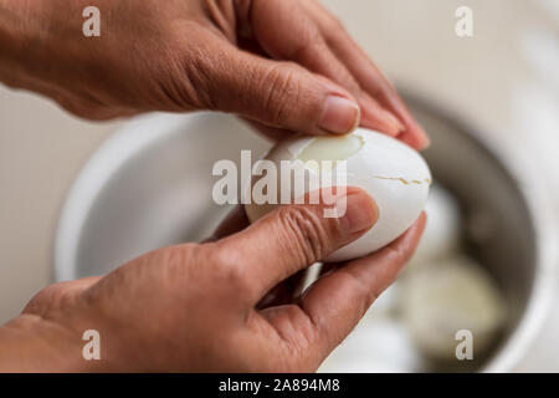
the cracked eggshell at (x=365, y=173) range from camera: 0.270m
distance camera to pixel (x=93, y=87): 0.307m
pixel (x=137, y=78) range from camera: 0.291m
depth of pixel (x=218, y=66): 0.279m
